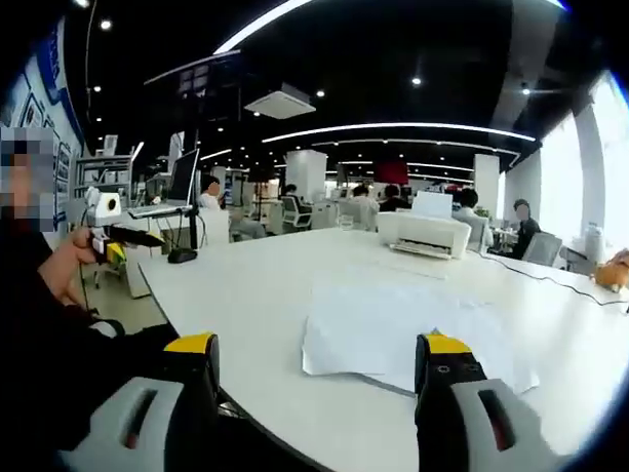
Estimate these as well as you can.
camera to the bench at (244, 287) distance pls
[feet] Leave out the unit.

1.4

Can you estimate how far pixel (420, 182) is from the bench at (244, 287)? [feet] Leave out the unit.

19.6

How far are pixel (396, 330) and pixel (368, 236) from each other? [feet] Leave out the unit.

2.8

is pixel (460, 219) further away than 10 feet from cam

no

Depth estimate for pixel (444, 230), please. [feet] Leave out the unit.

2.5

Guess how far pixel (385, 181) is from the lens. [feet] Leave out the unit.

10.2

